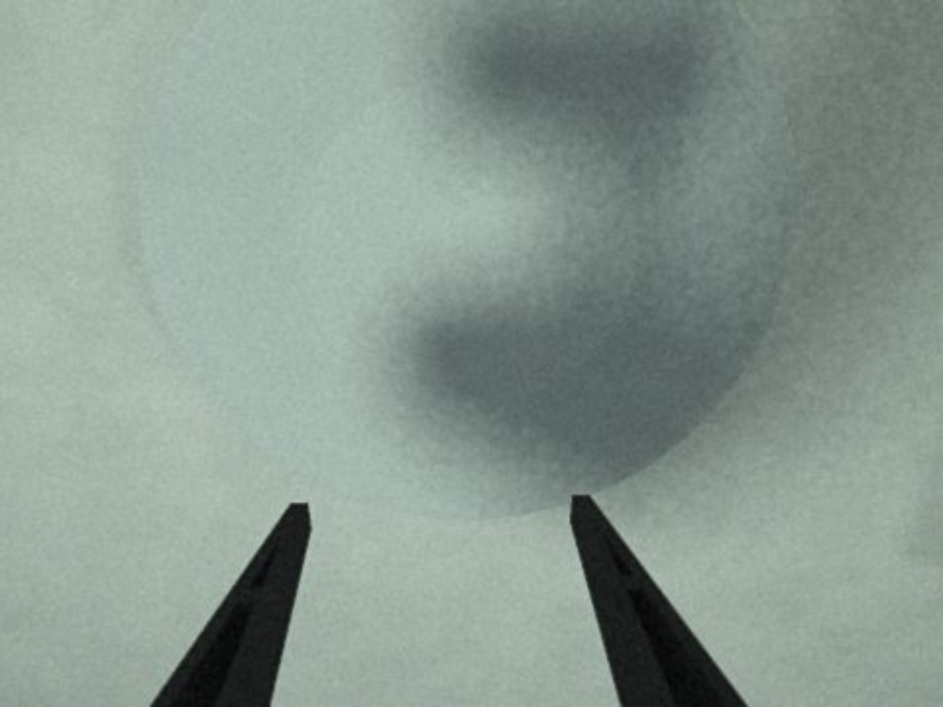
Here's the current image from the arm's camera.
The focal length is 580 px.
Question: How far sideways must you move the gripper to be aligned with pixel [315, 14]? No need to be exact.
Answer: The left/right gap between the gripper fingers and pixel [315, 14] measures 37 millimeters to the left.

Question: Calculate the gripper-frame translation, excluding approach, that aligns the gripper with pixel [366, 14]. No need to be exact.
Answer: In the wrist camera view, aligning the jaws with pixel [366, 14] takes a move of 21 millimeters to the left and 94 millimeters up.

Question: gripper pushed 200 millimeters where it points... still short of pixel [366, 14]? Yes or no?
Answer: no

Question: How far to go forward till I'm level with pixel [315, 14]? No need to be exact.
Answer: To be level with pixel [315, 14], the gripper must still advance 121 millimeters.

